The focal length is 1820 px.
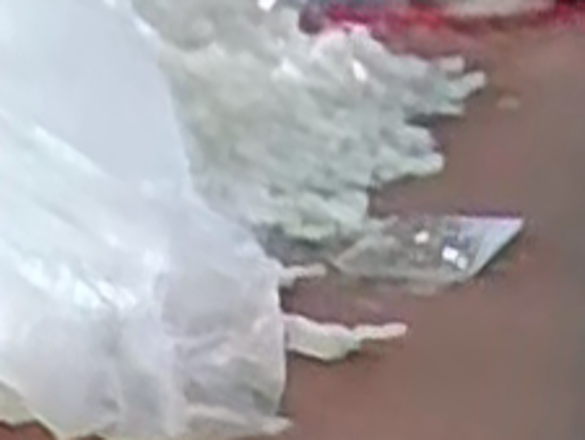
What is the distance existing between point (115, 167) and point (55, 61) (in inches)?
2.24

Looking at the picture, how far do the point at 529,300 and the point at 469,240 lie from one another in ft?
0.40

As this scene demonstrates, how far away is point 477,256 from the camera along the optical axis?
1162mm

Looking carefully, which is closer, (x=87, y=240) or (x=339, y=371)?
(x=87, y=240)

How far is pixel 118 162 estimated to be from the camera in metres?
0.85

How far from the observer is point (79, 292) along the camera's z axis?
2.665ft

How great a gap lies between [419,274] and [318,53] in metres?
0.43

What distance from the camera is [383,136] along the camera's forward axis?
141.3cm

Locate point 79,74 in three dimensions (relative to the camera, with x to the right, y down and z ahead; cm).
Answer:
(-10.0, -6.8, 85.2)

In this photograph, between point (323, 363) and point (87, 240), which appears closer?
point (87, 240)

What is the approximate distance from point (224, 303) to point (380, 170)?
489 millimetres

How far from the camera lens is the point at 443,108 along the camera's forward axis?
1.52 metres

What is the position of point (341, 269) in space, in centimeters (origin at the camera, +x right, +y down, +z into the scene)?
(3.1, 3.1, 114.8)

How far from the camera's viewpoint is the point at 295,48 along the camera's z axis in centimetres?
153.1

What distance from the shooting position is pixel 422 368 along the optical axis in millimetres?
967

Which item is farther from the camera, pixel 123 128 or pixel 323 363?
pixel 323 363

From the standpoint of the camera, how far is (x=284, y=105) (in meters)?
1.43

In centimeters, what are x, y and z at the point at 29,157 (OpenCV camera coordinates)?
(-12.4, -2.9, 85.4)

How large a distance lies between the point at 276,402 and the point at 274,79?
1.931ft

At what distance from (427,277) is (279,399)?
251 mm

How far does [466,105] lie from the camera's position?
1.54 metres
